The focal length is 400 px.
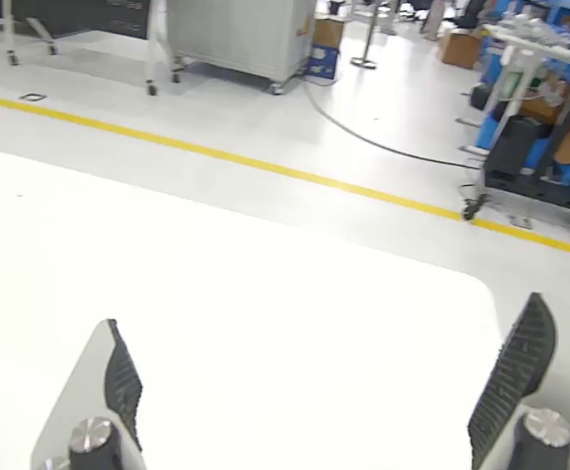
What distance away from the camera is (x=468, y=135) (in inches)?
121.26

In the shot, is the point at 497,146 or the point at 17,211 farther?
the point at 497,146

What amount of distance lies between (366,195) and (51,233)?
6.031ft

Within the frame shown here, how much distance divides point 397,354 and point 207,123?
2.42m

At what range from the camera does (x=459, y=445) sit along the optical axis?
0.991ft

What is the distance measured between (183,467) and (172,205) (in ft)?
1.08

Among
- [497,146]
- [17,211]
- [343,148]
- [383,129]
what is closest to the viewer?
[17,211]

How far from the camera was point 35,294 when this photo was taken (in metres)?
0.37

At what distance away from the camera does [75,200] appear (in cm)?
49.0

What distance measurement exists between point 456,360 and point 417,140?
106.50 inches

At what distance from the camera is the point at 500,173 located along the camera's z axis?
2.15m

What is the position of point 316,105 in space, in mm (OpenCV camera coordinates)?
(256, -975, 3109)

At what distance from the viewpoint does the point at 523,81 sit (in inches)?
95.84

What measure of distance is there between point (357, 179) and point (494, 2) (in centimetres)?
425.4

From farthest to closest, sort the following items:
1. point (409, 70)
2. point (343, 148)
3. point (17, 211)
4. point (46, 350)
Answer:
point (409, 70)
point (343, 148)
point (17, 211)
point (46, 350)

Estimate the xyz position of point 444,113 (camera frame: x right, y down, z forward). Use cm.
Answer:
(136.7, -103.5, 344.1)

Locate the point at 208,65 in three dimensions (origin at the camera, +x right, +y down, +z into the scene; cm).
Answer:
(-61.4, -141.2, 347.1)

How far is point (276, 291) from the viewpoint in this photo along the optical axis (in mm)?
418

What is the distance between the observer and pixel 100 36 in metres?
3.77

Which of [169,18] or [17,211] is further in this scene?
[169,18]

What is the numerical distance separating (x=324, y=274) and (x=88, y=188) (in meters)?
0.32

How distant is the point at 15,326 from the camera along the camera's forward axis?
13.08 inches
